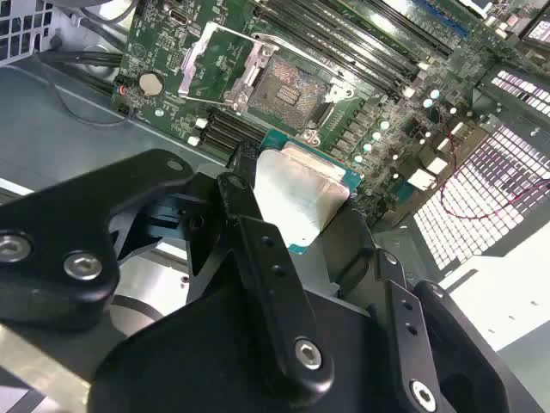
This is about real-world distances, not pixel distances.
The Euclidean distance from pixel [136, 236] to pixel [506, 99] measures 30 centimetres.
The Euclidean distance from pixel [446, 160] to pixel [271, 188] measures 24 centimetres.
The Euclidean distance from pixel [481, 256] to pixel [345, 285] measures 16 centimetres.
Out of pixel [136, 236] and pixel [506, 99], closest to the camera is pixel [136, 236].
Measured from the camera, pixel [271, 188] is 14 centimetres away.
